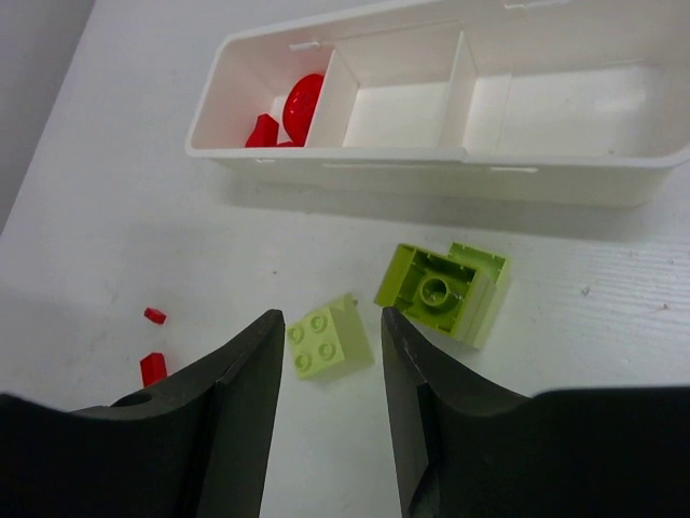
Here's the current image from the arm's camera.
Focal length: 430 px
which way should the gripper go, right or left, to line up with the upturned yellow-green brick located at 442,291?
right
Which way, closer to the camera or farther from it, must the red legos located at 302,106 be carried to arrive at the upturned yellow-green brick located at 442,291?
closer
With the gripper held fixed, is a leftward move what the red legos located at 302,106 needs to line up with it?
No.
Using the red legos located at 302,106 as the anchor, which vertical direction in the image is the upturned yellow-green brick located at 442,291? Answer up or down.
down
